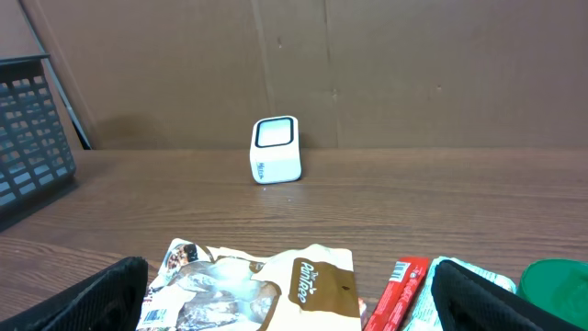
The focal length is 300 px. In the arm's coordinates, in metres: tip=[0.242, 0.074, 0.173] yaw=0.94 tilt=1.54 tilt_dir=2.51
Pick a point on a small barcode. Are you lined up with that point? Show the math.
Small barcode: pixel (401, 267)
Where the gripper would land if it went straight down: below the image
Gap right in the image ~ 0.090 m
Gap up in the image ~ 0.166 m
Image right, in the arm's axes = (cos(yaw), sin(yaw)) = (cos(0.94), sin(0.94)) = (0.590, 0.808)
Image up, in the arm's axes = (-sin(yaw), cos(yaw)) = (-0.808, 0.590)
Move = gap right * image right + gap up * image up = 0.090 * (0.590, 0.808) + 0.166 * (-0.808, 0.590) = (-0.081, 0.171) m
Target = tip + move = (0.242, 0.074) + (-0.081, 0.171) = (0.161, 0.245) m
Distance to move = sqrt((-0.081)**2 + 0.171**2) = 0.189 m
Lined up (within 0.02 m)? 0.189 >= 0.02, so no
